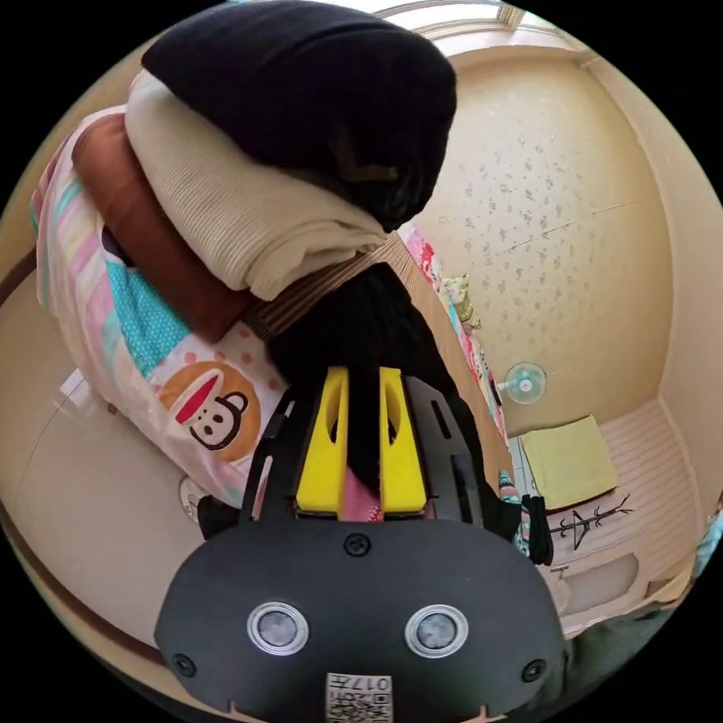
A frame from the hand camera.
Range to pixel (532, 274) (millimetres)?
Roughly 1547 millimetres from the viewpoint.
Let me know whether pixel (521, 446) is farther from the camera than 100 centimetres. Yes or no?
Yes
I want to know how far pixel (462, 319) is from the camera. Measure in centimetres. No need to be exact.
Looks like 167 centimetres.
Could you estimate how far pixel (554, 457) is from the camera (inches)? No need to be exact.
I'd say 80 inches.
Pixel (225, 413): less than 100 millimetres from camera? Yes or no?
No
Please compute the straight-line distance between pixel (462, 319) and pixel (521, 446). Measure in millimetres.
I'd say 2168 millimetres.
